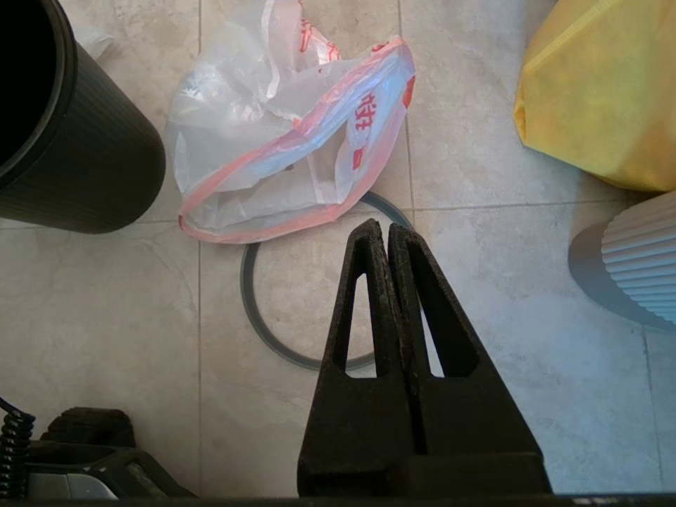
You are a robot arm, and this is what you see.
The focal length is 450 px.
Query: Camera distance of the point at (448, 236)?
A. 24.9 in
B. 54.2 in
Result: A
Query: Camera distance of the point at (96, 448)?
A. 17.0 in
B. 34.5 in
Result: A
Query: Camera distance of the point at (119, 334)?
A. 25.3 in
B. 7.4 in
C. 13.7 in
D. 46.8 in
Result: A
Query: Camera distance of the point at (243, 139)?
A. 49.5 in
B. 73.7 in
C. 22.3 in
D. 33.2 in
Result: C
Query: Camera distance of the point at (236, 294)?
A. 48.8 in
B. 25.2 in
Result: B
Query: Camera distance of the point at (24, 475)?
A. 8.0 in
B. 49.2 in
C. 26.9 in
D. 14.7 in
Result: D
